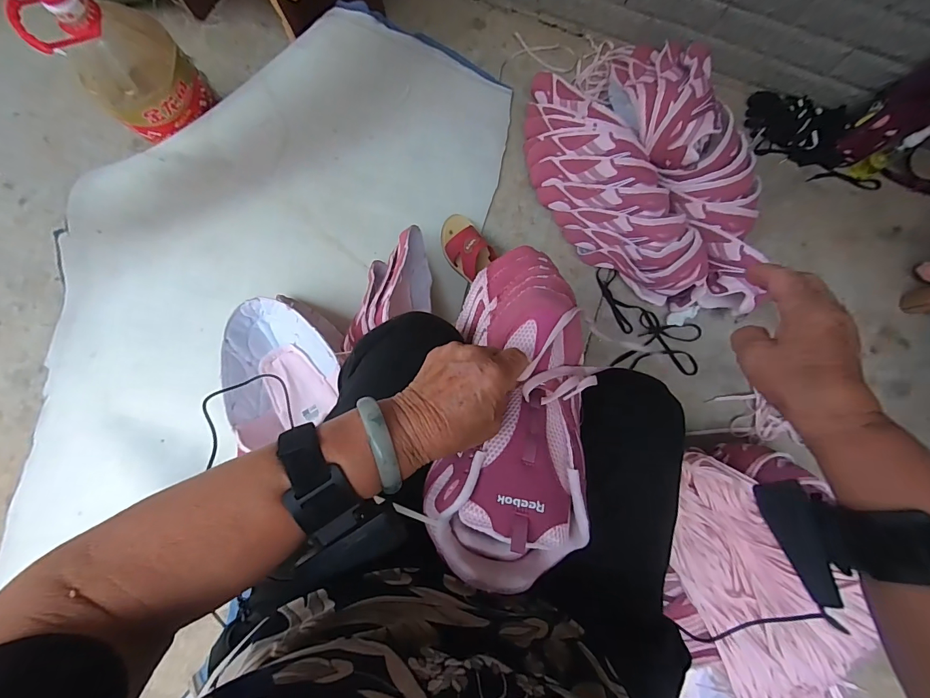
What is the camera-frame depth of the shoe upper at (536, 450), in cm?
35.2
